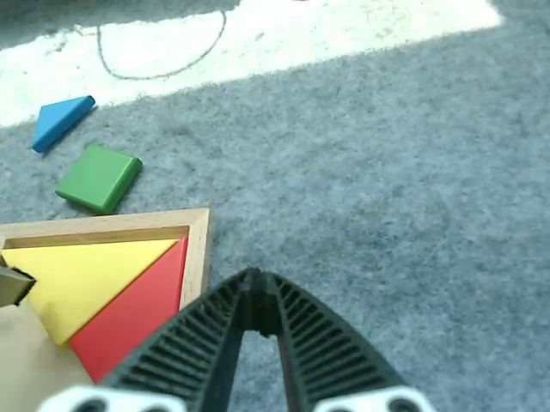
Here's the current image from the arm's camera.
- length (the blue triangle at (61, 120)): 3.8 cm
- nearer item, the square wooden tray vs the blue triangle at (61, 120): The square wooden tray
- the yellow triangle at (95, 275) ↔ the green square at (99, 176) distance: 5.8 cm
